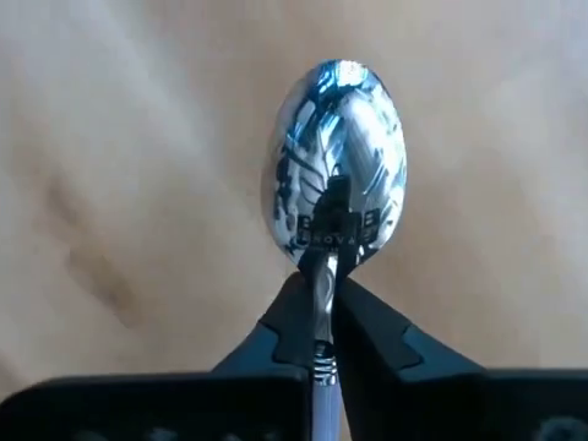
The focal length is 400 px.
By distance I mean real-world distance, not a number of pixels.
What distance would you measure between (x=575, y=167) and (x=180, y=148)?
13.0cm

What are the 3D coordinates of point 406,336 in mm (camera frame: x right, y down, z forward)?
(20, 20, 69)

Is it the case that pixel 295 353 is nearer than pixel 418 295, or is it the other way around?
pixel 295 353

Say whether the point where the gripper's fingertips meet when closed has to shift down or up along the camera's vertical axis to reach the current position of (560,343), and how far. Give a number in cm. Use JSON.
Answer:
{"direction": "down", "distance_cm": 2.5}

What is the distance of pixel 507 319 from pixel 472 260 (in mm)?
25

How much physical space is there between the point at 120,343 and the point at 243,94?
85 mm

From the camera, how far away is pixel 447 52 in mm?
124

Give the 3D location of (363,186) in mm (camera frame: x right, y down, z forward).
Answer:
(16, -8, 90)

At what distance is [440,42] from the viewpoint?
12.3 centimetres

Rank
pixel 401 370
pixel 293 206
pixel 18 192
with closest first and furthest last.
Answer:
pixel 401 370 → pixel 293 206 → pixel 18 192

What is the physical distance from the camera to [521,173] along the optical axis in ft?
0.429

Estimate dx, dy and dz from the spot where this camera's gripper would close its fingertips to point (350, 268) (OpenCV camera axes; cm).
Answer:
(0.3, -0.7, -1.4)

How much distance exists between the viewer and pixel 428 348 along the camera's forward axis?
0.213 ft

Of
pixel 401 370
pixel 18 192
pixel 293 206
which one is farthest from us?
pixel 18 192

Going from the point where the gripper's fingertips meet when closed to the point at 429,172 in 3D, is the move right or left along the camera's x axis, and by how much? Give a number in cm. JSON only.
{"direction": "right", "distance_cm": 3.3}

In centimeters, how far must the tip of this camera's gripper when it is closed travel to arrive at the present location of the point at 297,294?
2.4

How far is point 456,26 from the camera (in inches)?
4.85

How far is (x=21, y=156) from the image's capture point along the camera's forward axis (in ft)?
0.372

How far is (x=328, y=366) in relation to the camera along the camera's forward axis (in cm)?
9.2

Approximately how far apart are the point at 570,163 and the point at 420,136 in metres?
0.054

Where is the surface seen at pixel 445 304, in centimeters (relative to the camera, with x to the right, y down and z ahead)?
(5.1, 2.8, 13.3)

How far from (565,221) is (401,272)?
0.060 meters

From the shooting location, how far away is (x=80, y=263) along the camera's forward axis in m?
0.118

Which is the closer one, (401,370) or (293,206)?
(401,370)

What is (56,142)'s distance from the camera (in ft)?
0.374

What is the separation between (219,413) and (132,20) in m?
0.115

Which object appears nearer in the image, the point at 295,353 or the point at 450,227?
the point at 295,353
